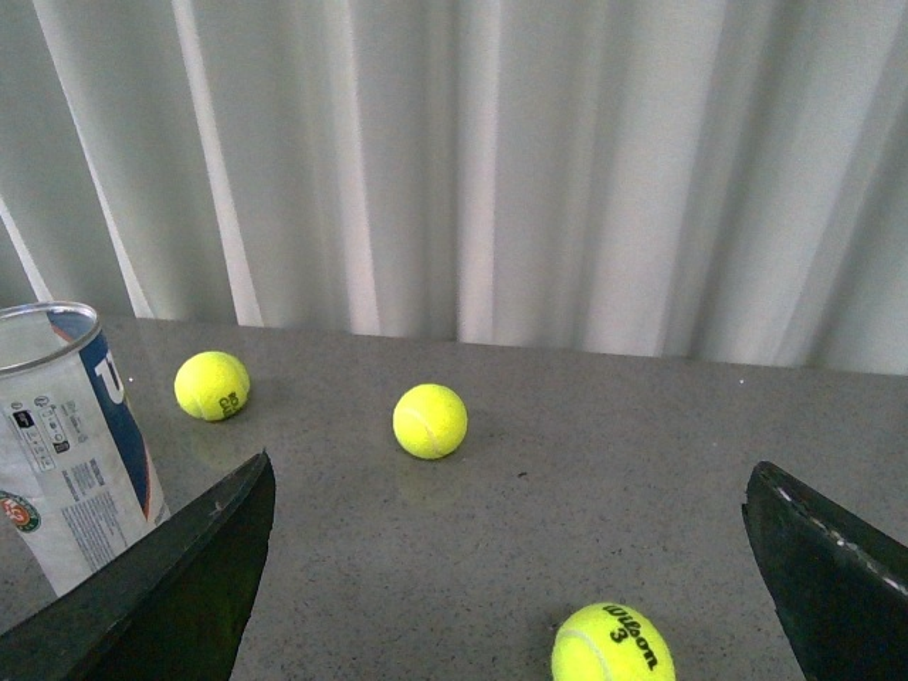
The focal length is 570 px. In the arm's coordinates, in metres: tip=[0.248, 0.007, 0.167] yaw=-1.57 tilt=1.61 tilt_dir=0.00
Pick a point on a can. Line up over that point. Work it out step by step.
Can: at (64, 441)
Spot straight below the gripper: below the picture
Offset right in the picture ≈ -0.217 m
Offset up in the picture ≈ 0.160 m
Picture right, in the arm's axes = (cos(yaw), sin(yaw)) = (cos(-1.57), sin(-1.57)) = (0.001, -1.000)
Picture up, in the arm's axes = (-sin(yaw), cos(yaw)) = (1.000, 0.001)
Move = offset right × picture right + offset up × picture up = -0.217 × (0.001, -1.000) + 0.160 × (1.000, 0.001) = (0.160, 0.217) m
Goal = tip + move = (0.248, 0.007) + (0.160, 0.217) = (0.408, 0.224) m
Distance to move = √(0.160² + 0.217²) = 0.270 m
Lined up already (within 0.02 m)? 0.270 ≥ 0.02, so no
